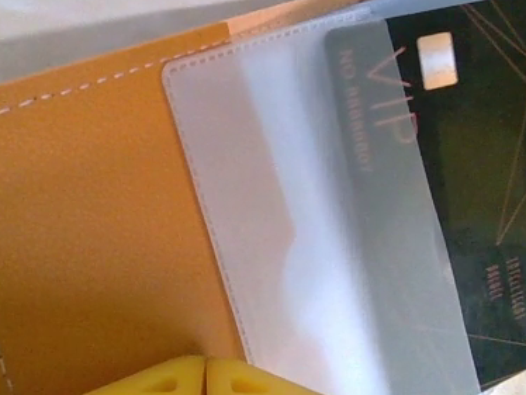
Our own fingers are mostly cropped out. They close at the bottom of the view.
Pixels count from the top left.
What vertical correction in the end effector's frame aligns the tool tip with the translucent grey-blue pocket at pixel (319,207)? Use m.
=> The up/down move of the end effector in its own frame that lines it up with the translucent grey-blue pocket at pixel (319,207) is 0.02 m up.
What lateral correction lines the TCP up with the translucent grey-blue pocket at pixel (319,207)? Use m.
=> The side-to-side move that centers the gripper on the translucent grey-blue pocket at pixel (319,207) is 0.02 m right.
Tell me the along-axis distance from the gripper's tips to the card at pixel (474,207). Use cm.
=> The along-axis distance from the fingertips to the card at pixel (474,207) works out to 4 cm.
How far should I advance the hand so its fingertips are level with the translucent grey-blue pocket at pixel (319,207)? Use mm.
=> In the pointing direction, the distance still to close between the jaws and the translucent grey-blue pocket at pixel (319,207) is 23 mm.
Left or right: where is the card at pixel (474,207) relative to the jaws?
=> Relative to my fingers, the card at pixel (474,207) is on my right.
